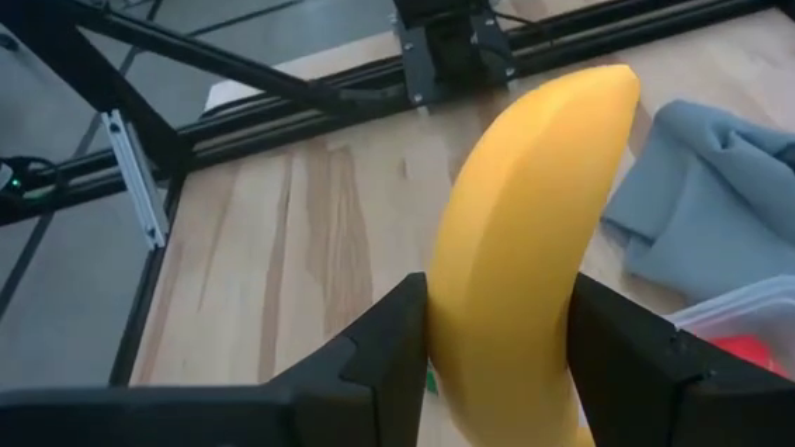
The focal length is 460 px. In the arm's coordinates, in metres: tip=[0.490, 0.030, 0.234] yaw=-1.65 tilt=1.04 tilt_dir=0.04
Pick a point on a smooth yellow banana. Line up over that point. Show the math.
Smooth yellow banana: pixel (527, 249)
Spot straight below the gripper: (495, 288)
Error right in the image ~ 0.008 m
Error up in the image ~ -0.005 m (measured parallel to the ground, though from here the point appears above the landing spot)
Image right, in the arm's axes = (cos(yaw), sin(yaw)) = (cos(-1.65), sin(-1.65)) = (-0.079, -0.997)
Image up, in the arm's axes = (-sin(yaw), cos(yaw)) = (0.997, -0.079)
Move = error right * image right + error up * image up = 0.008 * (-0.079, -0.997) + (-0.005) * (0.997, -0.079) = (-0.006, -0.008) m
Goal = tip + move = (0.490, 0.030) + (-0.006, -0.008) = (0.484, 0.022) m
Length of the move = sqrt((-0.006)**2 + (-0.008)**2) = 0.010 m
Lined up before moving (within 0.02 m)? 0.010 < 0.02, so yes
